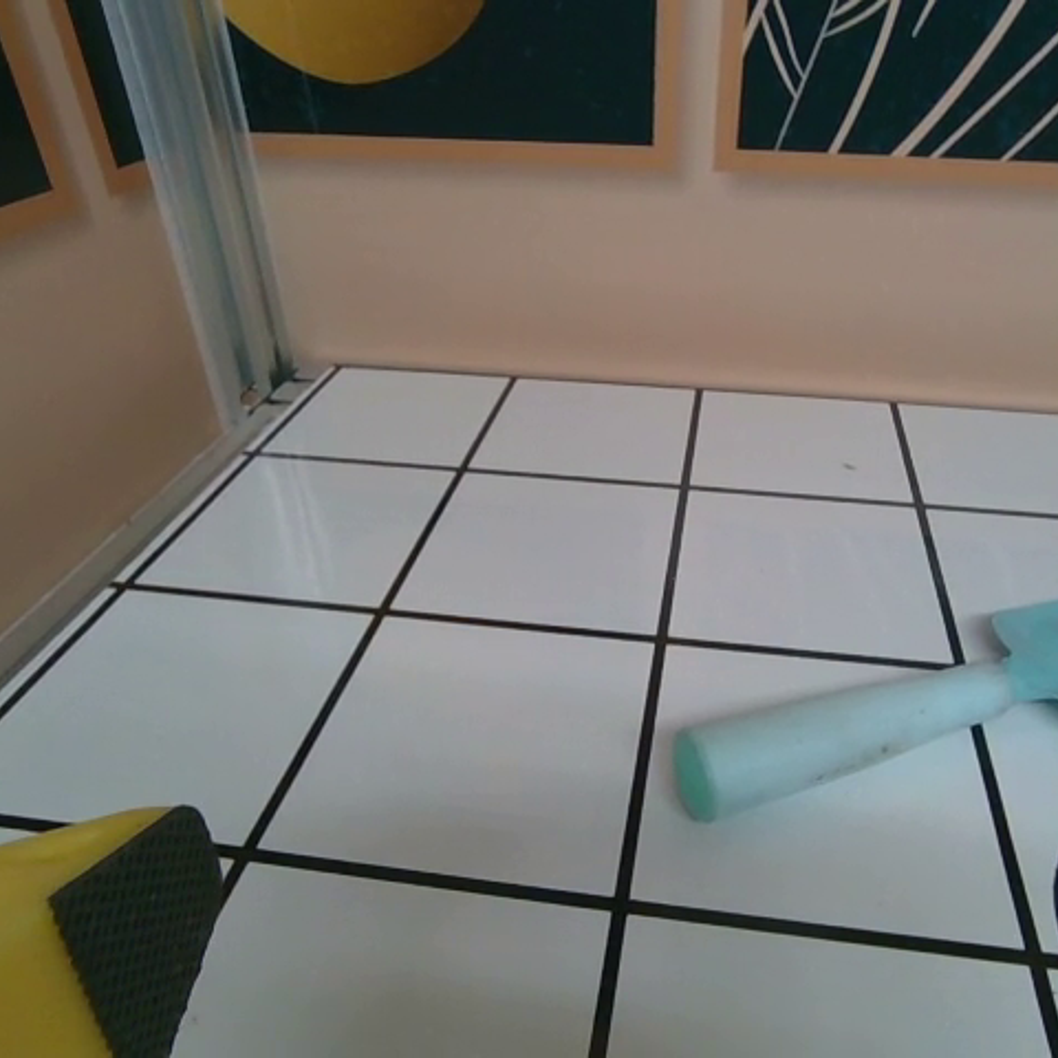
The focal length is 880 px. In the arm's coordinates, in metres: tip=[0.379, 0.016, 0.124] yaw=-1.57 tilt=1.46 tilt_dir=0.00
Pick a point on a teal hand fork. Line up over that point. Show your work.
Teal hand fork: pixel (739, 761)
Going straight down, the gripper lands: below the image
Error right in the image ≈ 0.029 m
Error up in the image ≈ 0.099 m
Image right, in the arm's axes = (cos(yaw), sin(yaw)) = (cos(-1.57), sin(-1.57)) = (0.001, -1.000)
Image up, in the arm's axes = (-sin(yaw), cos(yaw)) = (1.000, 0.001)
Move = error right × image right + error up × image up = 0.029 × (0.001, -1.000) + 0.099 × (1.000, 0.001) = (0.099, -0.029) m
Goal = tip + move = (0.379, 0.016) + (0.099, -0.029) = (0.478, -0.013) m
Length of the move = √(0.099² + (-0.029)²) = 0.103 m
Lined up before the move (within 0.02 m)? 0.103 ≥ 0.02, so no
